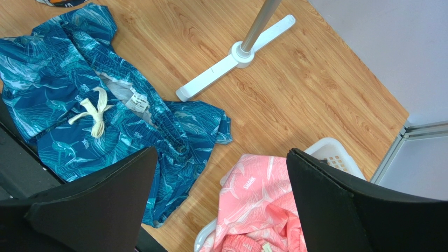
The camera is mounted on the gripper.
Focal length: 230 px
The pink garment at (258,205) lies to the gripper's right.
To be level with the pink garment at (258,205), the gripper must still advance 4.4 centimetres.
